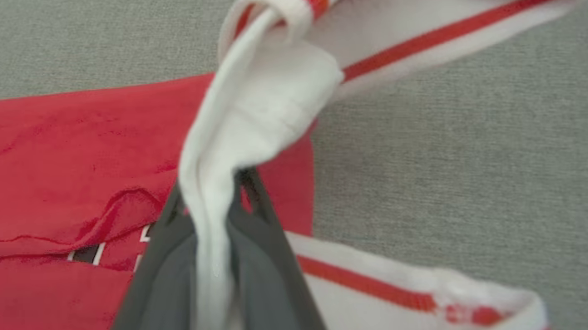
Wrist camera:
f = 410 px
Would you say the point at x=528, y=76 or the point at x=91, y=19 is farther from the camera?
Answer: The point at x=91, y=19.
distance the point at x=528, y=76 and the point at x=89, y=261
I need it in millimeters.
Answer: About 223 mm.
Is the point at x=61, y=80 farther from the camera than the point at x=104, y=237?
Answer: Yes.
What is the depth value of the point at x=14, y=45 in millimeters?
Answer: About 248 mm.
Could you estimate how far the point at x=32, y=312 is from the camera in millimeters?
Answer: About 174 mm.
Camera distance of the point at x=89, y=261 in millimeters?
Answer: About 180 mm.
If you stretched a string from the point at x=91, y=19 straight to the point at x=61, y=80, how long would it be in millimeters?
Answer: About 53 mm.
